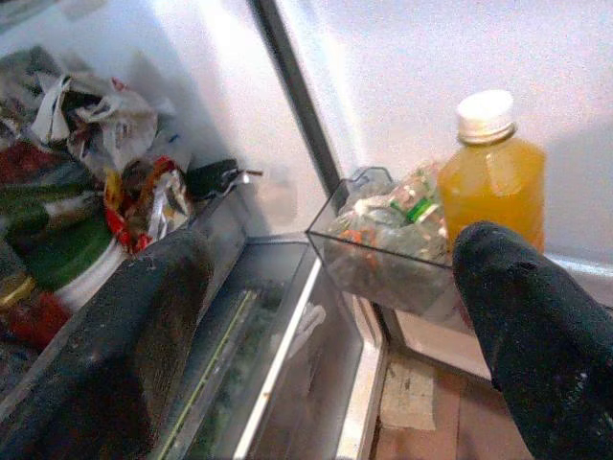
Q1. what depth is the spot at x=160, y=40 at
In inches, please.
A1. Roughly 17 in.

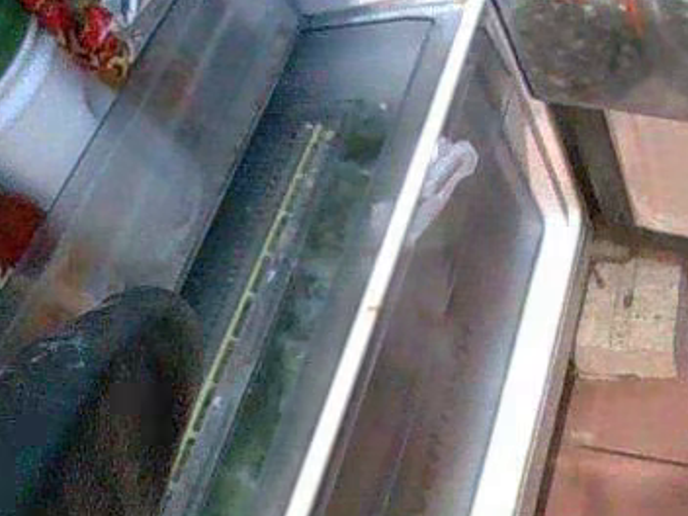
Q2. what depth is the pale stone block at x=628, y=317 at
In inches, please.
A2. Roughly 29 in.

